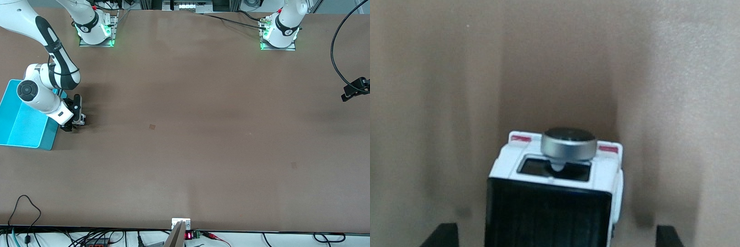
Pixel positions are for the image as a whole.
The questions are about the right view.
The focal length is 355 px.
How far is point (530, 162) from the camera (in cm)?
12.9
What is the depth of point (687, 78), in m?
0.158
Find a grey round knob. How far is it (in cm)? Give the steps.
Position in the image: (568, 144)
Edges: (541, 145), (596, 145)
Apparent size = 596 - 541 = 55 px
Real size ≈ 2.0 cm
Distance from the camera = focal length · real size / apparent size = 355 · 2.0 / 55 = 12.9 cm
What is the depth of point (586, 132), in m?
0.141
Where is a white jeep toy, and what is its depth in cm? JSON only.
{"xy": [551, 231], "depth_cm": 11.9}
